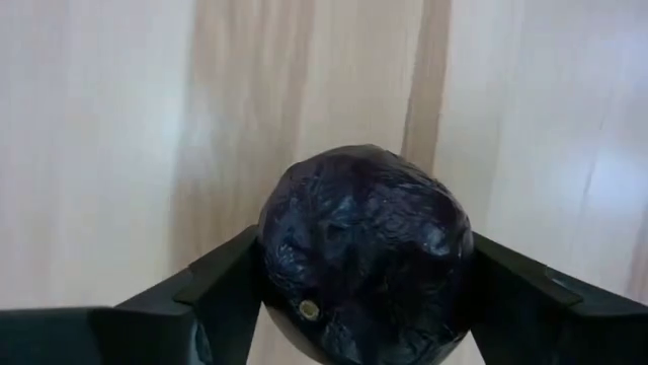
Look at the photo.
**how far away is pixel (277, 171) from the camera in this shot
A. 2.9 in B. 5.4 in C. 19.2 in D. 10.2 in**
B.

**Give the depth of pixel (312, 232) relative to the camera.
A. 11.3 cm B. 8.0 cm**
B.

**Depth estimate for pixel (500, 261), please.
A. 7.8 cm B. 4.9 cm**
A.

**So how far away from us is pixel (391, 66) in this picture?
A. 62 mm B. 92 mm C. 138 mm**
C.

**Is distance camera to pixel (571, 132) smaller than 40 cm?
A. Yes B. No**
A.

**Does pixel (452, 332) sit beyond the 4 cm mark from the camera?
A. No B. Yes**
B.

